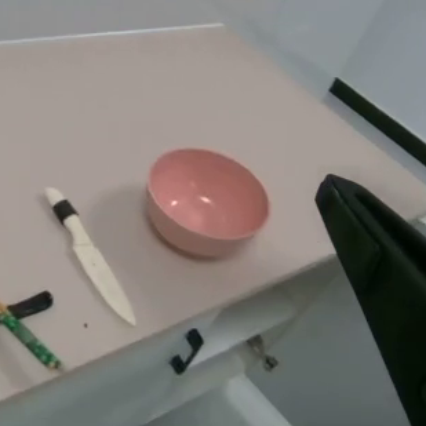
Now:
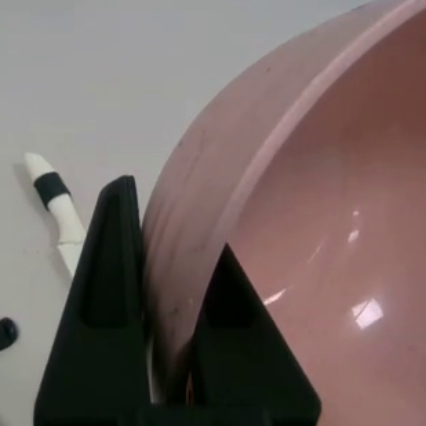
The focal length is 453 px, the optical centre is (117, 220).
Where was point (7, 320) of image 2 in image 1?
[46, 292]
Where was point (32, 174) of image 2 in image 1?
[50, 201]
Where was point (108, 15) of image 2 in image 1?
[92, 74]
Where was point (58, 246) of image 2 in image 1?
[73, 247]
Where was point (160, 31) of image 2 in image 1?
[132, 87]
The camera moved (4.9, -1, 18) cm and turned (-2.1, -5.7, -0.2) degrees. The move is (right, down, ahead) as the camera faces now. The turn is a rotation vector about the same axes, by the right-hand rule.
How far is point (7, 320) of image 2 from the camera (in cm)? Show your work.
In image 1: (46, 292)
Lens distortion: small
Corrected for the turn = (46, 292) rotated by (2.1, 5.7, 0.2) degrees = (92, 274)
Parallax in x = 92 − 7 = 85 px
Pixels from centre = 92 − 117 = -25 px
Depth = (focal length × move right − pixels from centre × move ahead) ÷ parallax = (453 × 4.9 − (-25) × 18) ÷ 85 = (2219.7 − (-450)) ÷ 85 = 2669.7 ÷ 85 = 31.4 cm
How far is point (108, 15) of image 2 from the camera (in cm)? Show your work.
In image 1: (92, 74)
Lens distortion: small
Corrected for the turn = (92, 74) rotated by (2.1, 5.7, 0.2) degrees = (138, 56)
Parallax in y = 56 − 15 = 41 px
Pixels from centre = 56 − 220 = -164 px
Depth = (focal length × move down − pixels from centre × move ahead) ÷ parallax = (453 × (-1) − (-164) × 18) ÷ 41 = (-453 − (-2952)) ÷ 41 = 2499 ÷ 41 = 61.0 cm
